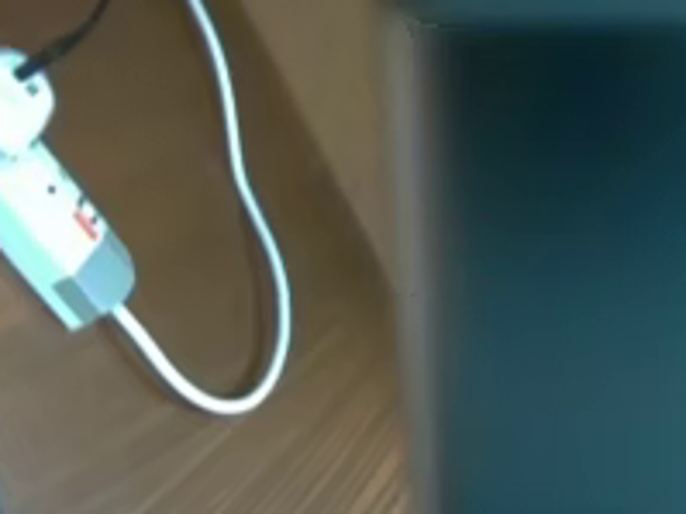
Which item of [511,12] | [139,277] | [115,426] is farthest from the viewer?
[139,277]

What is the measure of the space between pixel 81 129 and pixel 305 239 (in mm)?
233

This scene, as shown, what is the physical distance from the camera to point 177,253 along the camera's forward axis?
785 mm

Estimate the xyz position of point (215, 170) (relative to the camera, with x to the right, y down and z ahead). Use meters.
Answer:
(-0.087, -0.063, 0.865)

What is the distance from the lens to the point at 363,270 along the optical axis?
39.41 inches

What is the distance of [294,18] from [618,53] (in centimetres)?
98.8

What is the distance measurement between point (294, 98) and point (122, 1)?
0.678ft

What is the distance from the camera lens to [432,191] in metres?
0.05

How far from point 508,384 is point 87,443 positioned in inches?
24.27

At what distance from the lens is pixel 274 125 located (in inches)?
38.29

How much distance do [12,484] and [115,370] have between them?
10.8cm

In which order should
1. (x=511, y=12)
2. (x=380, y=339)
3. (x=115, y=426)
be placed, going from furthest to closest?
(x=380, y=339), (x=115, y=426), (x=511, y=12)

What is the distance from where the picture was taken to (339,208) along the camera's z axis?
101.3cm

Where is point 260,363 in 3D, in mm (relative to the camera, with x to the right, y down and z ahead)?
(-52, 74, 810)

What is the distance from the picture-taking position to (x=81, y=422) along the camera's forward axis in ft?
2.12

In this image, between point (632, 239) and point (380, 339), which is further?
point (380, 339)

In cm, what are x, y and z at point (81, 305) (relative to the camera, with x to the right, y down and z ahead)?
(-13.8, 2.6, 66.5)

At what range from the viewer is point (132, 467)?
66.4cm

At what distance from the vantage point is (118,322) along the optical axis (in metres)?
0.71

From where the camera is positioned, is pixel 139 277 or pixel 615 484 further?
pixel 139 277

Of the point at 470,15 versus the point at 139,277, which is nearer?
the point at 470,15

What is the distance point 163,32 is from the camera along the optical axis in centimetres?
88.4
